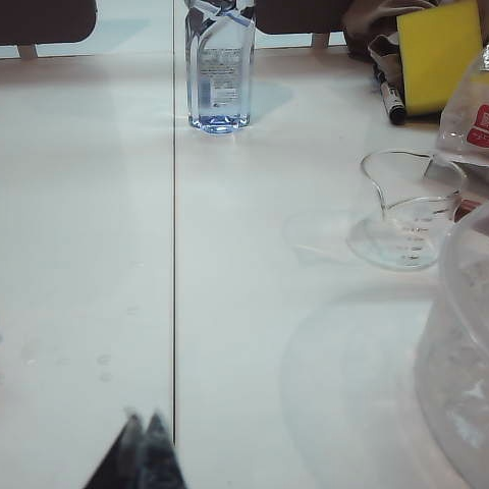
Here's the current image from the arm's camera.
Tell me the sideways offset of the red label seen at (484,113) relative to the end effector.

8.5 inches right

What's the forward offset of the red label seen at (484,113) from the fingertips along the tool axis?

11.0 inches

